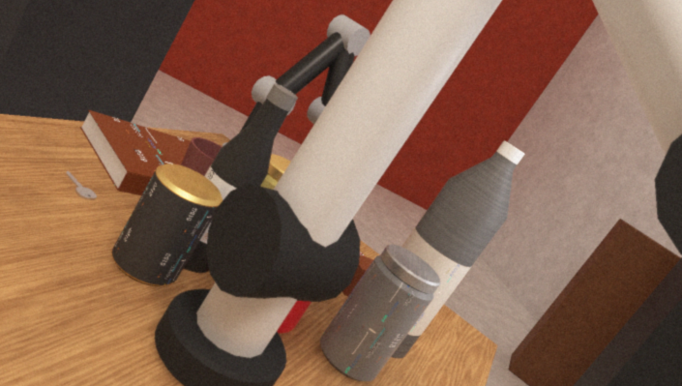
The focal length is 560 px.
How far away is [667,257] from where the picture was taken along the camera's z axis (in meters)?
2.477

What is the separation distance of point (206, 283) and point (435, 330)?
1.392ft

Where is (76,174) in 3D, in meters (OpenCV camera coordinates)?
(-0.325, -0.023, 0.690)

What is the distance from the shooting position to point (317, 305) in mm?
753

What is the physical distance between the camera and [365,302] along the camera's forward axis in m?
0.620

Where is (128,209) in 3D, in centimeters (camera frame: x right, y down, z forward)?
(-26.1, 2.0, 68.7)

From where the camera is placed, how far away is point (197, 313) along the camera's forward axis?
1.693ft

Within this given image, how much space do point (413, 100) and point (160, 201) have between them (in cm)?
26.9

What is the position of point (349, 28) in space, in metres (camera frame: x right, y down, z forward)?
(0.016, -0.296, 1.006)

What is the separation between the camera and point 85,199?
0.651 meters

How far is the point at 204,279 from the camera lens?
648mm

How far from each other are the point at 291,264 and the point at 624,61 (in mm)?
275

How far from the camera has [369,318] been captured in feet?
2.022

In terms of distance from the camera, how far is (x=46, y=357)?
1.394 ft

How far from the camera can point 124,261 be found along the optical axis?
56.4 centimetres
